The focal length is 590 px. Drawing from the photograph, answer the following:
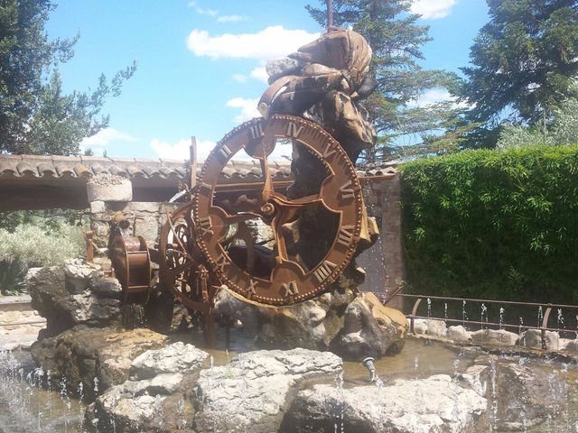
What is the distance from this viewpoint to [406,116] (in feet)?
66.1

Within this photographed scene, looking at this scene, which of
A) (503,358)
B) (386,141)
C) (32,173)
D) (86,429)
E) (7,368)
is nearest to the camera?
(86,429)

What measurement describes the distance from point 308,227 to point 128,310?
2396 millimetres

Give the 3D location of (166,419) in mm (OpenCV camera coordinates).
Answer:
(-964, 1597, 4629)

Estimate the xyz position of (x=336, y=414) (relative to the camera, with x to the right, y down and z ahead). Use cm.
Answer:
(35, 145, 429)

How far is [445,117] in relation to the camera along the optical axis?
2009 centimetres

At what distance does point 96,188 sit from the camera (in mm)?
9719

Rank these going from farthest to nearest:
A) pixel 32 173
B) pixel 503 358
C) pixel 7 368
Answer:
pixel 32 173, pixel 7 368, pixel 503 358

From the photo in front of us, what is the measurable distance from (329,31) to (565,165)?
16.9 feet

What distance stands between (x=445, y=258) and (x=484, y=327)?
1493 mm

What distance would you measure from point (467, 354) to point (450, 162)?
19.1 ft

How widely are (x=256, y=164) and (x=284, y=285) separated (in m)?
6.62

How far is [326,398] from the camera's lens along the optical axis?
4.38 metres

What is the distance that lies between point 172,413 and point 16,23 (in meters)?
13.9

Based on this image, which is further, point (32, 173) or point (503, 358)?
point (32, 173)

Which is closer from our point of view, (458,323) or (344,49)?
(344,49)

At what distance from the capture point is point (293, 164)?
6531 millimetres

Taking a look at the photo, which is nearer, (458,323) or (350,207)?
(350,207)

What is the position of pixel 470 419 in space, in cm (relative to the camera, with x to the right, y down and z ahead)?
(135, 151, 436)

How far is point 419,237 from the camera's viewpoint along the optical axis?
11352 millimetres

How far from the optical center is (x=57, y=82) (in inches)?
646

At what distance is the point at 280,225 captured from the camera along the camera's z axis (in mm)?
6074

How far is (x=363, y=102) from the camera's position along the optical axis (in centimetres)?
1923
